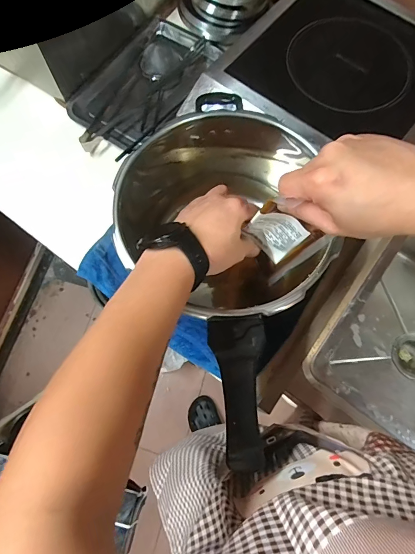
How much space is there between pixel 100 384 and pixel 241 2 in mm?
838

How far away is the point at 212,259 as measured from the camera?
35.6 centimetres

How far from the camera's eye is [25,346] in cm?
135.8

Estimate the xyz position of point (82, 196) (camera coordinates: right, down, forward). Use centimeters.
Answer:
(-22.8, -14.6, 64.7)

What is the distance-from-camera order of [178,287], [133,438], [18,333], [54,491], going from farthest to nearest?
1. [18,333]
2. [178,287]
3. [133,438]
4. [54,491]

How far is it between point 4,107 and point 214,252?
61.4cm

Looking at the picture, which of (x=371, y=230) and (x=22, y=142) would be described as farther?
(x=22, y=142)

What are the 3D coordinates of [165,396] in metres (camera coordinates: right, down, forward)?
(-0.154, 0.439, 1.302)

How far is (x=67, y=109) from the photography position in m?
0.691

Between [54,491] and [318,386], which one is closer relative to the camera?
[54,491]

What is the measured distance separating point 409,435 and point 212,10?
0.857 m

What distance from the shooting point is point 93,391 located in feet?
0.734

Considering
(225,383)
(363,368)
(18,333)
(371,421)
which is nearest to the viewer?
(225,383)

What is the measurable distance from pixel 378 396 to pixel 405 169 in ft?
2.382

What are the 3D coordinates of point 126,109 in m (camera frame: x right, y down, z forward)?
(-0.159, -0.331, 0.699)

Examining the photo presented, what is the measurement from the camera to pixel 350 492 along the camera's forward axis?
30.0 cm

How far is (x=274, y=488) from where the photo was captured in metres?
0.364

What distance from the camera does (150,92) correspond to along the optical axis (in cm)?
71.5

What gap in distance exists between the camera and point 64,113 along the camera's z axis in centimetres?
69.0

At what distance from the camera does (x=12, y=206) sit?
634 mm

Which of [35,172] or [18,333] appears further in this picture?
[18,333]

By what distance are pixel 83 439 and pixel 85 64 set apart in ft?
2.426

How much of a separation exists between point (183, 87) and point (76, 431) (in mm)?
716
